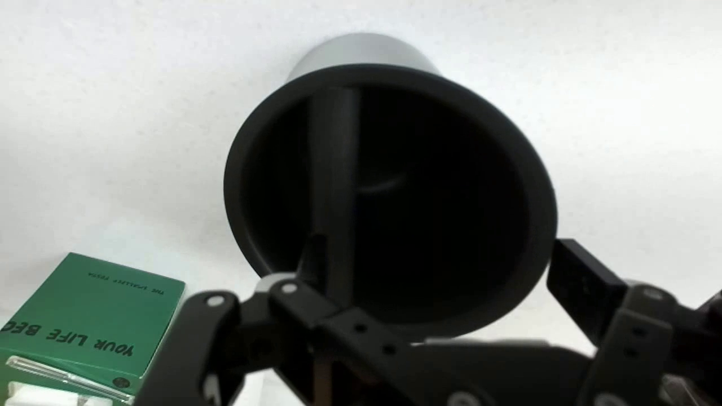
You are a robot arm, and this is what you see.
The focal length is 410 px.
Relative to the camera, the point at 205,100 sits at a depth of 341 mm.
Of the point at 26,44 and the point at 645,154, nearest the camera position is the point at 26,44.
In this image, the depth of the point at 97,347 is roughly 348 mm.
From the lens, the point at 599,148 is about 376 mm away.
